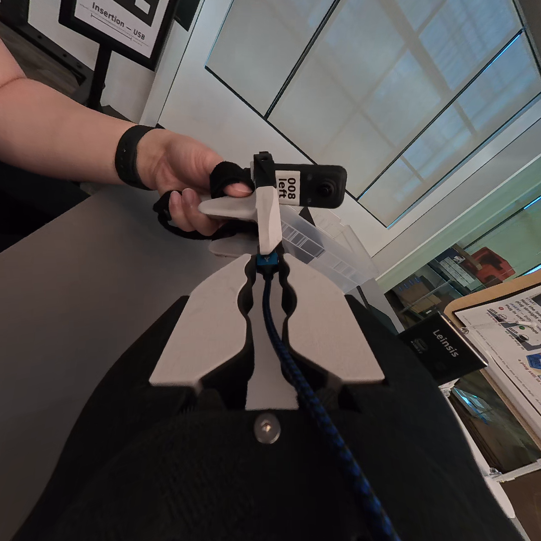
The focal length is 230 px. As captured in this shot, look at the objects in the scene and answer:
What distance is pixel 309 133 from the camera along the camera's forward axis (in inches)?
101.67

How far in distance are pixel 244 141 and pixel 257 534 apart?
2.93 m

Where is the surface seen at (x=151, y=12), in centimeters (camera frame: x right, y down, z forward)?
(-29.6, -64.4, 56.6)

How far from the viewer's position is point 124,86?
6.557 feet

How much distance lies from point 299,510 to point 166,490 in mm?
24

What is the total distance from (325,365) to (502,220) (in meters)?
4.89

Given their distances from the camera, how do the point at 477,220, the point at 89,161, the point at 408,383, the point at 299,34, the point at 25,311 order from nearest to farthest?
1. the point at 408,383
2. the point at 25,311
3. the point at 89,161
4. the point at 299,34
5. the point at 477,220

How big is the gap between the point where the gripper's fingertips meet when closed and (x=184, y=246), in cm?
20.7

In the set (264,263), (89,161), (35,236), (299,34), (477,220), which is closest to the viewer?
(264,263)

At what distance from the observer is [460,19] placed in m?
2.10

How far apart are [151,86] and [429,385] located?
2.79m

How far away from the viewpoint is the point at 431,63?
2283mm

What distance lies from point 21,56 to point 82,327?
2.80 meters

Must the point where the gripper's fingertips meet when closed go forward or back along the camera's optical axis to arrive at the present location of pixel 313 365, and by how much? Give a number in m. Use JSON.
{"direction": "back", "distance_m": 0.077}

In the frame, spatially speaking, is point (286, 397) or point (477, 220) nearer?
point (286, 397)

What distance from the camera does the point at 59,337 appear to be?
0.536ft

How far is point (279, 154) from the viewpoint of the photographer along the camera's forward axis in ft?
8.67

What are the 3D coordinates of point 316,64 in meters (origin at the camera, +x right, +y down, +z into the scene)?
(0.447, -2.020, 2.228)

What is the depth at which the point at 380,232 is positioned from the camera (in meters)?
3.38

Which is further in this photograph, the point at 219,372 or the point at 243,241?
the point at 243,241

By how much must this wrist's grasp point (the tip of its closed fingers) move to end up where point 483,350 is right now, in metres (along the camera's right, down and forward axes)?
(0.344, 0.136, 0.220)

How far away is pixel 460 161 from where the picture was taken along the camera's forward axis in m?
2.87

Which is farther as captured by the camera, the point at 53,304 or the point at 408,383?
the point at 53,304

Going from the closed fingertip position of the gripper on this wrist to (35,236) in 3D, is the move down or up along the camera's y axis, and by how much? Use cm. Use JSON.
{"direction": "up", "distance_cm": 2.3}

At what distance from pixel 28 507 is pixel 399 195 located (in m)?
3.71

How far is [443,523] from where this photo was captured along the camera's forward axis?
0.04 metres

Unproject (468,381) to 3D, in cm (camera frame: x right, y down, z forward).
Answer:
(305.1, 170.5, 349.8)
